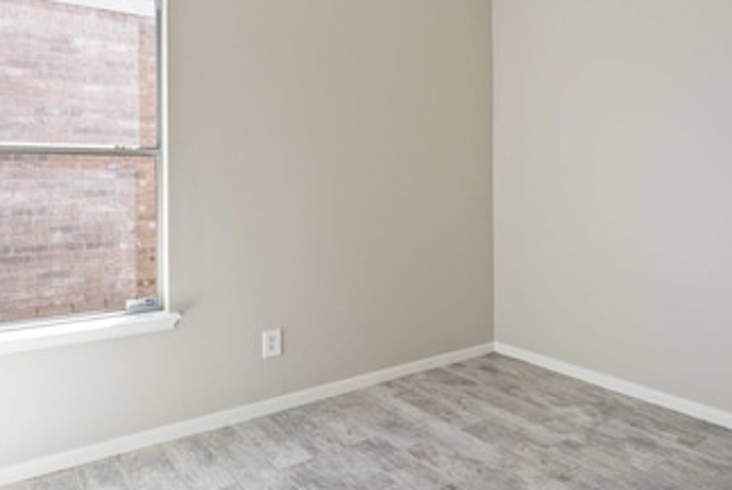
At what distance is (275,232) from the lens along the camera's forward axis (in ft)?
10.5

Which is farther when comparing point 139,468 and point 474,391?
point 474,391

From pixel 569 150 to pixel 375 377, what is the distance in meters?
1.72

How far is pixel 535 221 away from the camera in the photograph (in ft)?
11.9

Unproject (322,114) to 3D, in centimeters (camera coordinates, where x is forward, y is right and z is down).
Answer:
(326, -20, -70)

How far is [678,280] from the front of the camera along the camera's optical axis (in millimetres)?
2795

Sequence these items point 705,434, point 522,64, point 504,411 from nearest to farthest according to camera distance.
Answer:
point 705,434 < point 504,411 < point 522,64

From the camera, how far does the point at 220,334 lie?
3.12 meters

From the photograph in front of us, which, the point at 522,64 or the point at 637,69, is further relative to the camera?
the point at 522,64

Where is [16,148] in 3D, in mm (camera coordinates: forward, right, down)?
(2659, -1317, -397)

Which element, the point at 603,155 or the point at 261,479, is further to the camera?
the point at 603,155

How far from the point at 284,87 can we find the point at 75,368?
5.02 feet

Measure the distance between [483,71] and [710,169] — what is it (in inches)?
66.8

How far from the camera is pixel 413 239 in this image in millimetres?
3646

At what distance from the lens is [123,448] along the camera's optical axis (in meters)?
2.94

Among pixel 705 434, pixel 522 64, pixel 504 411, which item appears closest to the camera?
pixel 705 434

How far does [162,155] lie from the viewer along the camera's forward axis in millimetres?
2915

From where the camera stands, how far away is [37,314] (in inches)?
111

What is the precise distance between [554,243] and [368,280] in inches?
44.3

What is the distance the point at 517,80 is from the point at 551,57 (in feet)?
1.02

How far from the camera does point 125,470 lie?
9.10 feet

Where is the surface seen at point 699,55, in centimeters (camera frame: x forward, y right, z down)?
(257, 159, -91)

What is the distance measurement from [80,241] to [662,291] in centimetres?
269
